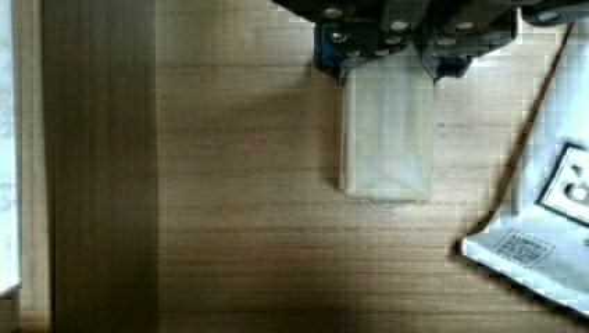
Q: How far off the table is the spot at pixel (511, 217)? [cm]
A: It's 2.0 centimeters up.
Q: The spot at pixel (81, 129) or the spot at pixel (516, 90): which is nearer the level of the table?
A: The spot at pixel (516, 90) is lower.
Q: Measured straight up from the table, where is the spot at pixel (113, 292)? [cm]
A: Its height is 4.2 centimeters.
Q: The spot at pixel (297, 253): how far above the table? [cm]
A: Its height is 0.0 centimeters.
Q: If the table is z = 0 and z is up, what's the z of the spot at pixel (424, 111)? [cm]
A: It's 4.4 centimeters up.
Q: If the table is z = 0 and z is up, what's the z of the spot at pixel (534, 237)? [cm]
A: It's 2.1 centimeters up.
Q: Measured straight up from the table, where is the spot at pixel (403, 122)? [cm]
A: It's 4.5 centimeters up.
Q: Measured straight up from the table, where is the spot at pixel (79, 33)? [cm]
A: Its height is 6.3 centimeters.
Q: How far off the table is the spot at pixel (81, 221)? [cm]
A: It's 6.3 centimeters up.
